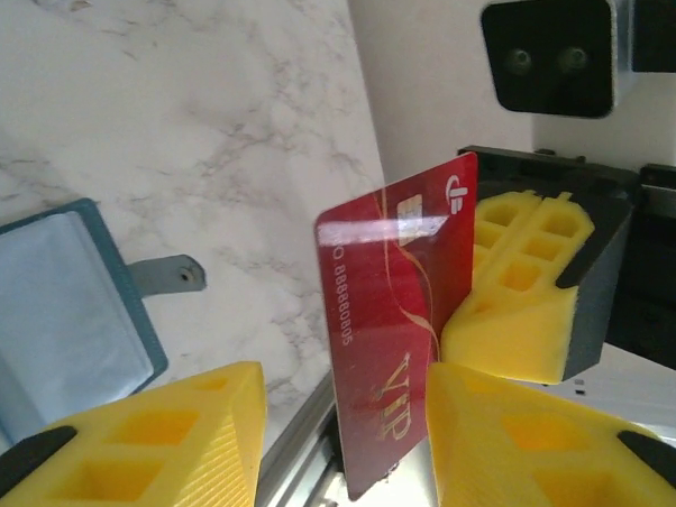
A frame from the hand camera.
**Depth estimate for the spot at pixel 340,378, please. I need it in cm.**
10.1 centimeters.

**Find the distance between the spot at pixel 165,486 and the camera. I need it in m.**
0.053 meters.

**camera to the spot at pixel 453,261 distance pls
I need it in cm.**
11.9 centimeters.

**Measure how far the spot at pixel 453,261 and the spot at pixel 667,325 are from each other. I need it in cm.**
9.2 centimeters.

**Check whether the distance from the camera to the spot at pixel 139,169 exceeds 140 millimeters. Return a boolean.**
True

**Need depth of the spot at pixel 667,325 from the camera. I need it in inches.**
5.9 inches.

